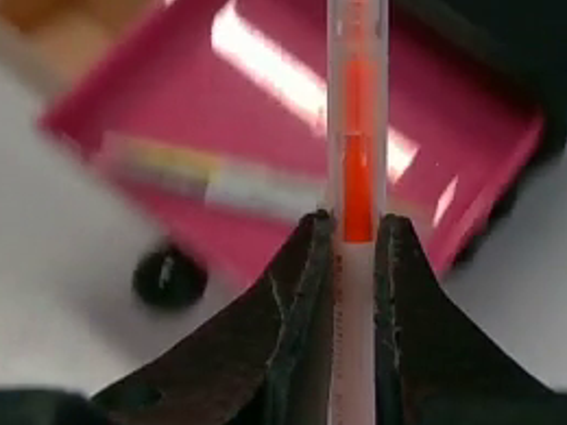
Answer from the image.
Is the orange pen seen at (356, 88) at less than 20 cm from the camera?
yes
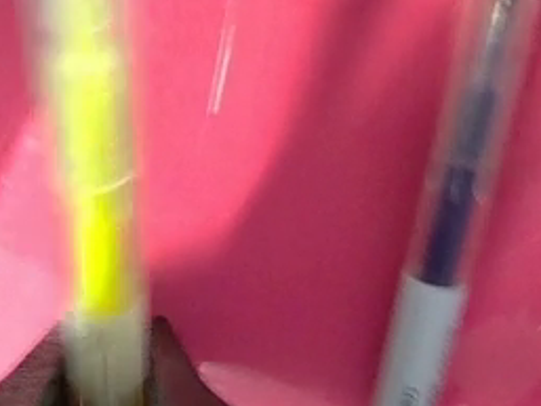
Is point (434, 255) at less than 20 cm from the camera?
yes
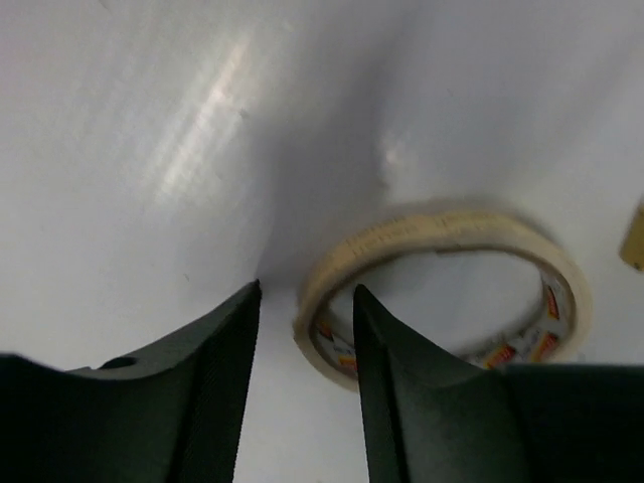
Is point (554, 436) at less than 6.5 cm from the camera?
yes
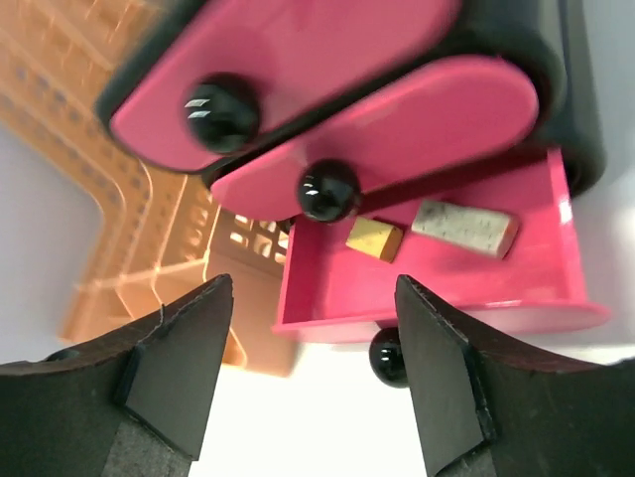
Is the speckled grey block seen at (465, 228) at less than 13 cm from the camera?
no
